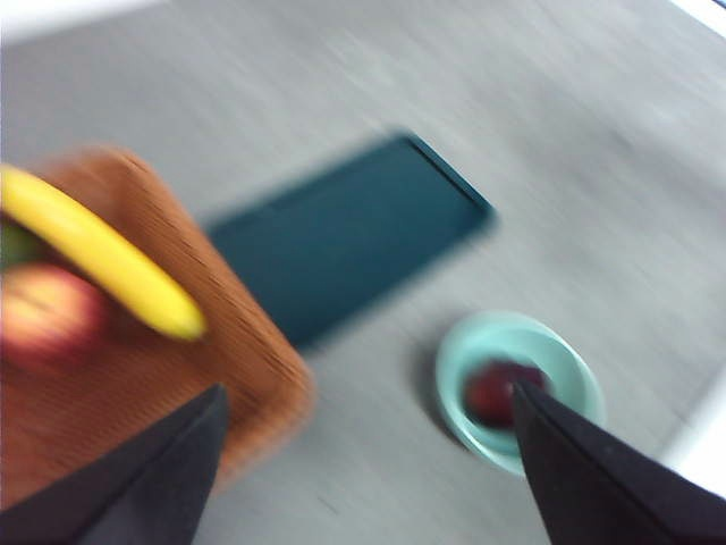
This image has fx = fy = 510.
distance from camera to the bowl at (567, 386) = 414 mm.
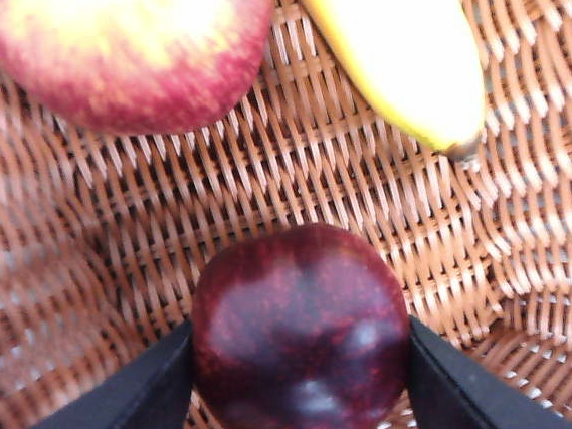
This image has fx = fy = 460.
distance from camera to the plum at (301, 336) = 99 mm.
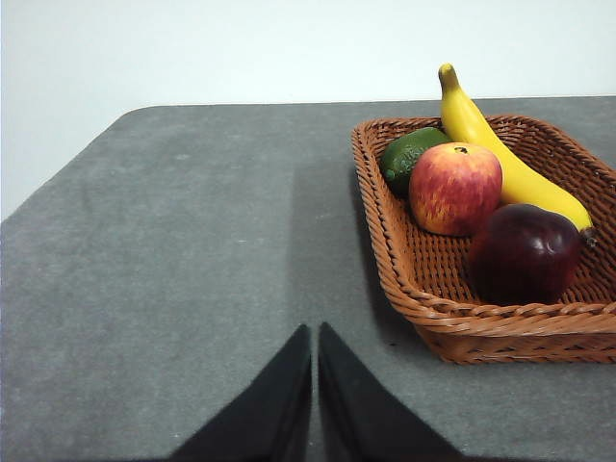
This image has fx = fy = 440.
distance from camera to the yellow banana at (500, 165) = 335 mm.
